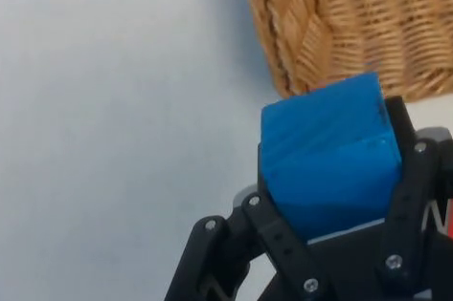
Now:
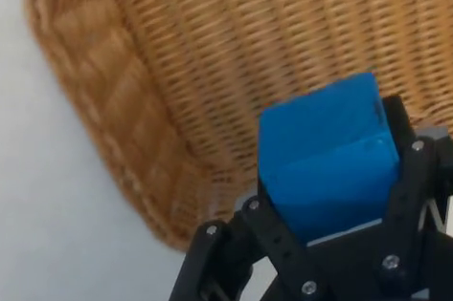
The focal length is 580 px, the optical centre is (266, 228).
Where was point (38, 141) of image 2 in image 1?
out of view
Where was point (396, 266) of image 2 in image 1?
moved
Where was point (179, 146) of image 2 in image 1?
[308, 2]
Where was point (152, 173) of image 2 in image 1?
[288, 17]
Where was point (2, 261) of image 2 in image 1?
[93, 116]
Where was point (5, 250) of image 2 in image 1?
[98, 105]
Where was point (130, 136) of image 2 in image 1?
out of view
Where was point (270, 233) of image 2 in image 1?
moved
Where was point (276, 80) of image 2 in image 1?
out of view
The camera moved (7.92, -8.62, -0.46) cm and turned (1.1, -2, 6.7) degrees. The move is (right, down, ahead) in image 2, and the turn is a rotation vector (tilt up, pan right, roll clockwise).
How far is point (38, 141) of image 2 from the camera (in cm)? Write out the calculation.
In image 1: out of view, so can't triangulate
Depth ≈ 39.4 cm
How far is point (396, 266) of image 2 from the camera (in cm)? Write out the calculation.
In image 1: it moved, so can't triangulate
Depth ≈ 13.6 cm
